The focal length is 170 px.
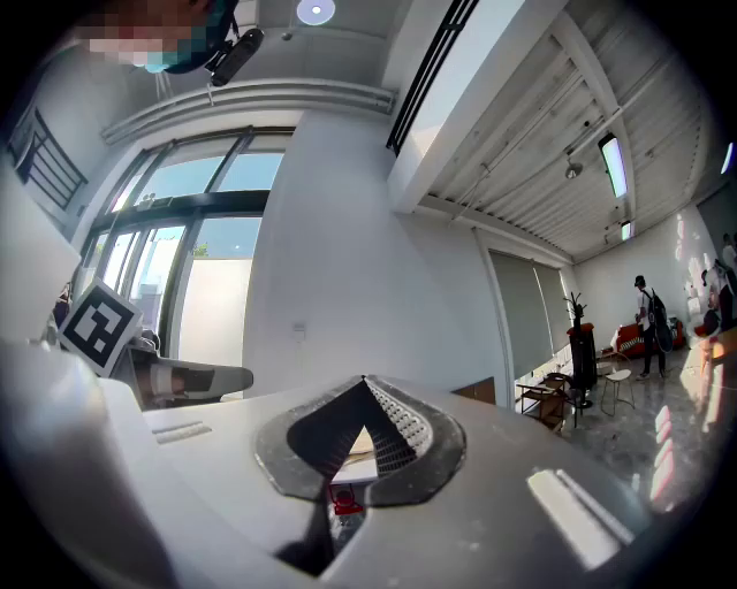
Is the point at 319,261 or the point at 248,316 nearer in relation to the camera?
the point at 248,316

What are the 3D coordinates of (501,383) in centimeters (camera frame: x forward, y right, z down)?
(138.8, 137.1, 94.3)

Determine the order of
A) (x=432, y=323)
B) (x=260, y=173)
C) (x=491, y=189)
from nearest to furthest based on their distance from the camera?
(x=432, y=323), (x=491, y=189), (x=260, y=173)

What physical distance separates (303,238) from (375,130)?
2.34 meters

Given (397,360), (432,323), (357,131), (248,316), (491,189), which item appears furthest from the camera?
(357,131)

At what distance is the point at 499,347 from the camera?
1507 mm

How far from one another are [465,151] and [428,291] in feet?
4.30

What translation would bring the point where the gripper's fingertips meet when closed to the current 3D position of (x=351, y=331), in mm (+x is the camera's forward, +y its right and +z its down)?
(1067, -98, 226)

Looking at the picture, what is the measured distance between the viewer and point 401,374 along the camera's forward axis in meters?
1.17

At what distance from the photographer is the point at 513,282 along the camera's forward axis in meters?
2.16

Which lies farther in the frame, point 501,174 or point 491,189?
point 491,189

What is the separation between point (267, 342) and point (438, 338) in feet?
4.14

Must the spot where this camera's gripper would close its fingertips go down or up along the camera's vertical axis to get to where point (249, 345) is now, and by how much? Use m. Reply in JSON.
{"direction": "down", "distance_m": 0.296}

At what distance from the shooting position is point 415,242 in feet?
5.13

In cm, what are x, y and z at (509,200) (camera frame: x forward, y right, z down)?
(165.7, 177.3, -113.2)

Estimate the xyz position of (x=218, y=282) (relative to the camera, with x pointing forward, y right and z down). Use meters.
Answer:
(1.268, -1.324, -0.081)

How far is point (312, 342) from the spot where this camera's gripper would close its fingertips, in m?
1.08

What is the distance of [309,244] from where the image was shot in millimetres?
1279

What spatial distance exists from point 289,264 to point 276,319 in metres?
0.41

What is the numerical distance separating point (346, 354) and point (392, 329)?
0.38m

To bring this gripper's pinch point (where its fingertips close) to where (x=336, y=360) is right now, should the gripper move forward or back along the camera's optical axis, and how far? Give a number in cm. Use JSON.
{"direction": "forward", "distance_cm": 98.6}

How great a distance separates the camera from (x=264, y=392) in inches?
35.57

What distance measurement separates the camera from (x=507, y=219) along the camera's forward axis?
201.3 cm

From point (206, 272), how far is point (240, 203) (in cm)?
77.6

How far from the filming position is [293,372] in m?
1.00

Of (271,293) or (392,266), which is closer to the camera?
(271,293)

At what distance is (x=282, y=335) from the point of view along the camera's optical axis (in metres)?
1.05
